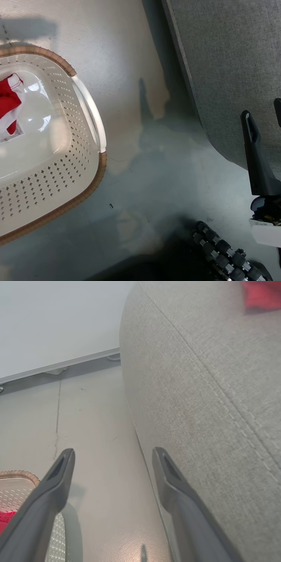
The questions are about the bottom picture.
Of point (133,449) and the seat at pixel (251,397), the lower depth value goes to the seat at pixel (251,397).
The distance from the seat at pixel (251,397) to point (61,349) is 0.650 m.
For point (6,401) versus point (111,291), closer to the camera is point (111,291).
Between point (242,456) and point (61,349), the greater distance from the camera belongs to point (61,349).
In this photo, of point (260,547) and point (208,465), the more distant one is point (208,465).
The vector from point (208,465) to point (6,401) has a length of 0.788 m.
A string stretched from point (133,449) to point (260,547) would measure 0.422 m.
